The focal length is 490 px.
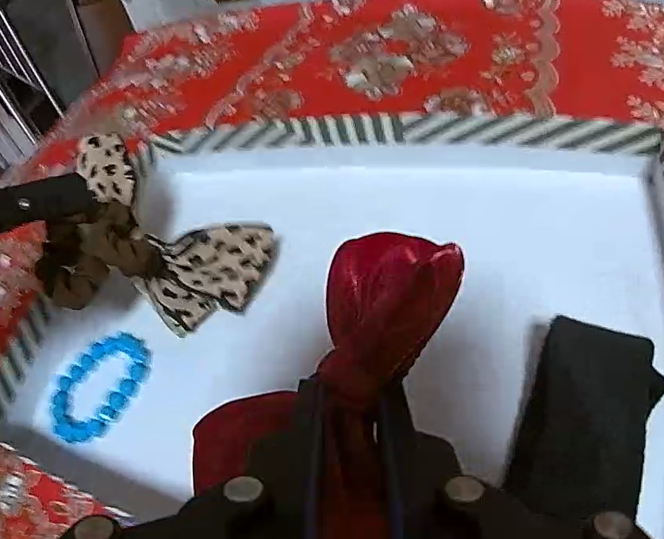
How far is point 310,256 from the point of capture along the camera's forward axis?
0.254m

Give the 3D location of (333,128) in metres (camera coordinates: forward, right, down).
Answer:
(0.274, 0.001, -0.082)

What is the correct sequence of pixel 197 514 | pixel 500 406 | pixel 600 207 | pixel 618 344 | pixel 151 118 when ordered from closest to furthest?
pixel 197 514, pixel 618 344, pixel 500 406, pixel 600 207, pixel 151 118

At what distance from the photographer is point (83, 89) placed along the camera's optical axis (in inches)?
89.94

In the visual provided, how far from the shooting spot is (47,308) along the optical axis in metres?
0.252

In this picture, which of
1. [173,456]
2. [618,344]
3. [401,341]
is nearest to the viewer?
[401,341]

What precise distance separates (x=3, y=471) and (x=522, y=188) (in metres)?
0.339

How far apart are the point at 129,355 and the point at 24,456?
0.082 metres

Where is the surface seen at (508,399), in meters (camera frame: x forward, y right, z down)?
(0.179, 0.070, 0.051)

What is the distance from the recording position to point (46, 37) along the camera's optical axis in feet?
7.910

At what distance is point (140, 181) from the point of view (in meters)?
0.317

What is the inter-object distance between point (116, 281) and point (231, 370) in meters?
0.116

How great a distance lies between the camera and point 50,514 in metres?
0.197

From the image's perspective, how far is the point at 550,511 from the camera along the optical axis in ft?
0.400

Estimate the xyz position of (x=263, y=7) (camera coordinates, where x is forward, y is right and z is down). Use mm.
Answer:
(536, -86, -324)

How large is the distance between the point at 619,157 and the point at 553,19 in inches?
8.93

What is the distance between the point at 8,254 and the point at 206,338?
0.865 feet

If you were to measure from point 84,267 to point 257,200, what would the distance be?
11.4 cm

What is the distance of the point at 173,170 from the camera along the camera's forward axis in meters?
0.336

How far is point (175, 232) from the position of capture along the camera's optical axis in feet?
0.987

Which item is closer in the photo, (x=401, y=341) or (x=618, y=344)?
(x=401, y=341)

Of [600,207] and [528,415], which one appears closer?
[528,415]

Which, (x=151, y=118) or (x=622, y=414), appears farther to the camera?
(x=151, y=118)
